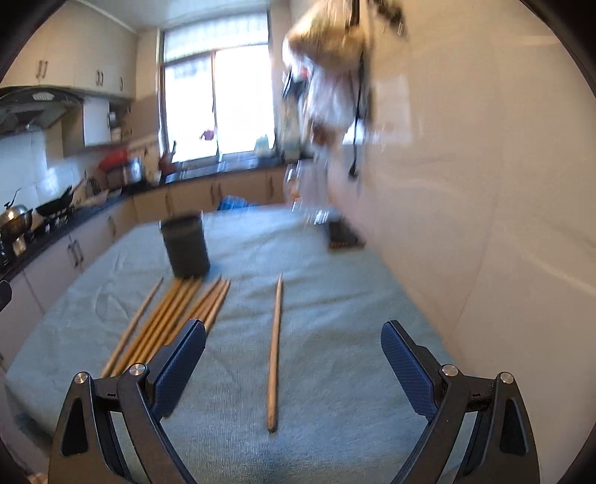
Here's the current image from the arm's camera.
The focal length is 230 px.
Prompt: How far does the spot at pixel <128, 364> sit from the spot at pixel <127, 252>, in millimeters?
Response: 411

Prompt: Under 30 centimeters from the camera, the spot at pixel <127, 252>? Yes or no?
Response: no

